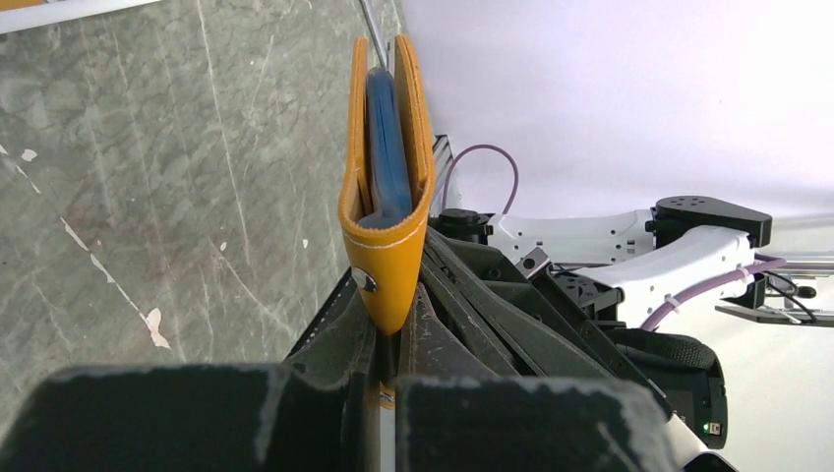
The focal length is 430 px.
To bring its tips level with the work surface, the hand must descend 229 mm.
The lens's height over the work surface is 297 mm.
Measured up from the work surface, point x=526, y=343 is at 267 mm.
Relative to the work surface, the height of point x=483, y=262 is 242 mm.
